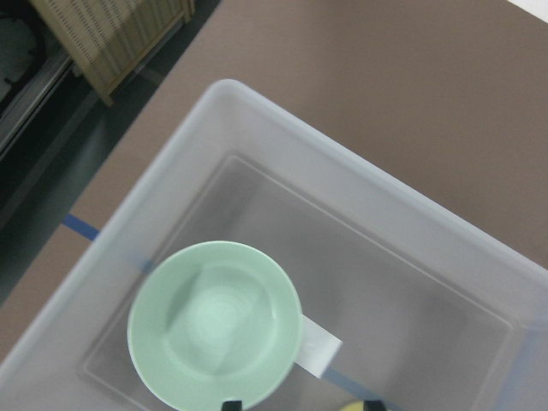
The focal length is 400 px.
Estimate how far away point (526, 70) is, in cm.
35.2
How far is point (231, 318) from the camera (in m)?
0.305
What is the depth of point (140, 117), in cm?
32.9
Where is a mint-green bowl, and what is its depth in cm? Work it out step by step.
Pixel: (216, 321)
Endpoints: (128, 326), (300, 326)
Span in pixels = 300 - 128 = 172 px
True span ≈ 12.5 cm
Depth = focal length × true span / span in pixels = 400 × 12.5 / 172 = 29.1 cm
